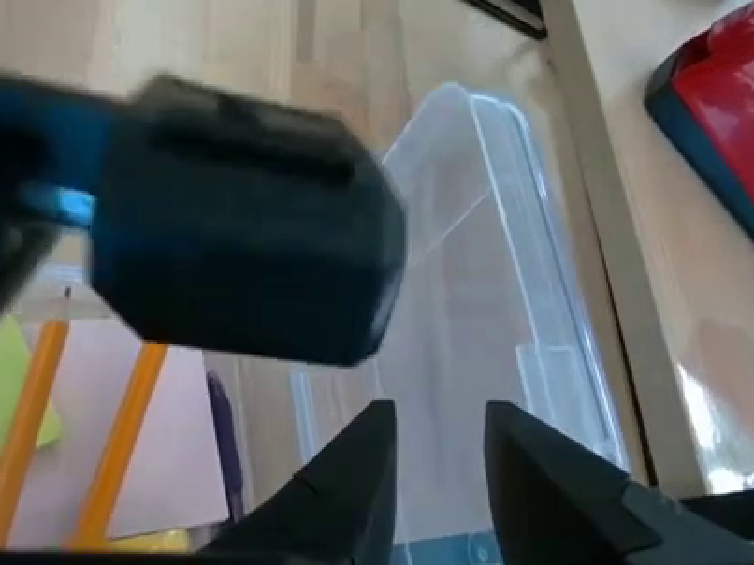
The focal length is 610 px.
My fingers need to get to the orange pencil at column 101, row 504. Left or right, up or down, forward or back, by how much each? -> Should be 4.0 inches left, 2.6 inches down and 2.8 inches forward.
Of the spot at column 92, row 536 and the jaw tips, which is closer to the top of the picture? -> The jaw tips are nearer the top of the picture than the spot at column 92, row 536.
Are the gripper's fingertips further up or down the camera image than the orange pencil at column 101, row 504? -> The gripper's fingertips are further up in the camera image.
